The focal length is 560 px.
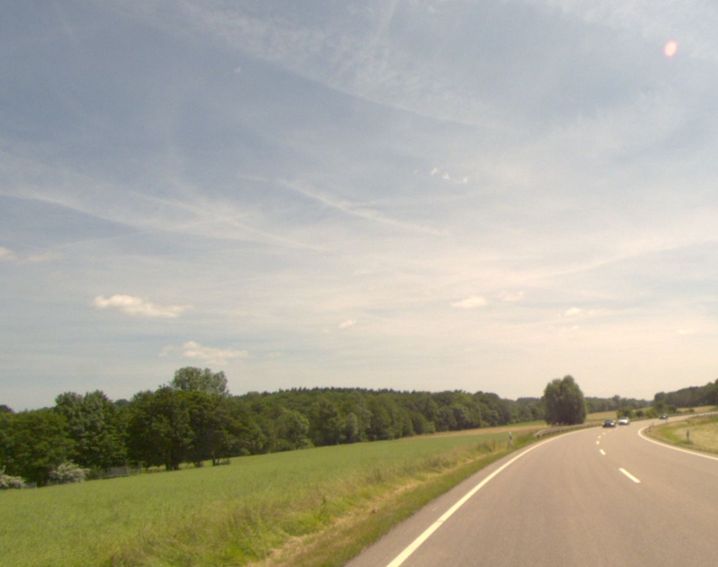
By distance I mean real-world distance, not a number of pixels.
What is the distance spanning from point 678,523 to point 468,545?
3.38 metres

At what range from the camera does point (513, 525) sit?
26.5 feet

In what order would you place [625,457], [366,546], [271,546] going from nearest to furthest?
[366,546]
[271,546]
[625,457]

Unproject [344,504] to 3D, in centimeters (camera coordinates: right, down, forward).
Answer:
(-36, 461, 1205)

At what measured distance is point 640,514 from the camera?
8126 millimetres

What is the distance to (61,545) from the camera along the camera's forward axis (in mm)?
12372

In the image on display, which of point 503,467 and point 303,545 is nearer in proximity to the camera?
point 303,545

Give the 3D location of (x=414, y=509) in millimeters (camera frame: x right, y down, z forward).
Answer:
(970, 4184, 10390)

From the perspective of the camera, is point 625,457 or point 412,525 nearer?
point 412,525

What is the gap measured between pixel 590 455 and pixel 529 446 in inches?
372

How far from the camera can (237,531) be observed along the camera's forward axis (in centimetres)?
887

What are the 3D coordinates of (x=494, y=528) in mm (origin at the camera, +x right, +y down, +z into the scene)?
(1967, 3635, 7967)

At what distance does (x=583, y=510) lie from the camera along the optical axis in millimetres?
8883

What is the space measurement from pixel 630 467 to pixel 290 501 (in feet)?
35.3

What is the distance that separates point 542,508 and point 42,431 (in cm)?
8049

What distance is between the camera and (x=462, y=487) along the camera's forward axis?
13520mm

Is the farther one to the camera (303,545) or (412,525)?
(303,545)

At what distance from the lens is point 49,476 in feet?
258

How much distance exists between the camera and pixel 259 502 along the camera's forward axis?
630 inches

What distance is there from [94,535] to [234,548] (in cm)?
695

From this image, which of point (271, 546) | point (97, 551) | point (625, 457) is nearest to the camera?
point (271, 546)

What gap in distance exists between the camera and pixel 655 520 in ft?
24.8

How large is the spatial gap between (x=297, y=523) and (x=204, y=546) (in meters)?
1.86
